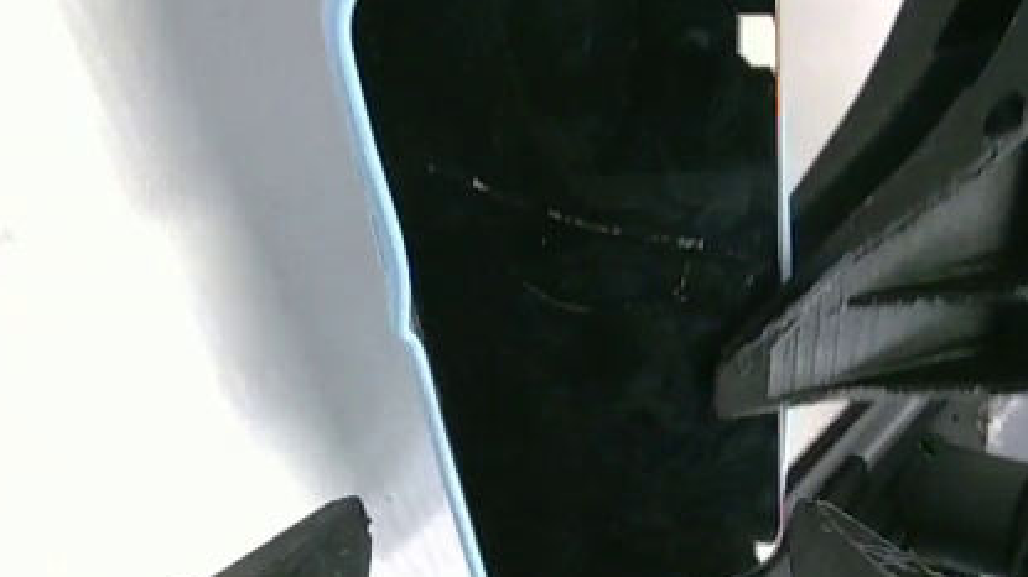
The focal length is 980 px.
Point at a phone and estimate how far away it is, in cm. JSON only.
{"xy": [568, 85], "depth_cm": 16.6}
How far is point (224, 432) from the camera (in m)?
0.21
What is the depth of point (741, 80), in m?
0.18
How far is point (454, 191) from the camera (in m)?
0.17
